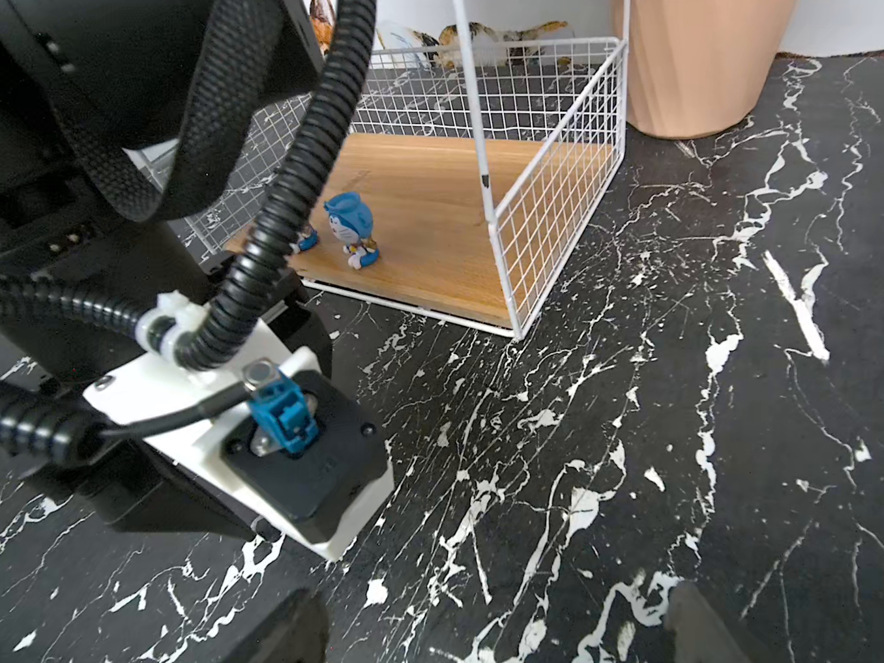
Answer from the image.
How far is the teal-hooded blue-and-white toy beyond where the jaws currently end, along the gripper axis? Roughly is fine.
236 millimetres
If I want the fingers aimed exactly at the teal-hooded blue-and-white toy, how do I shift them without going forward? Roughly is fine.
left by 102 millimetres / up by 37 millimetres
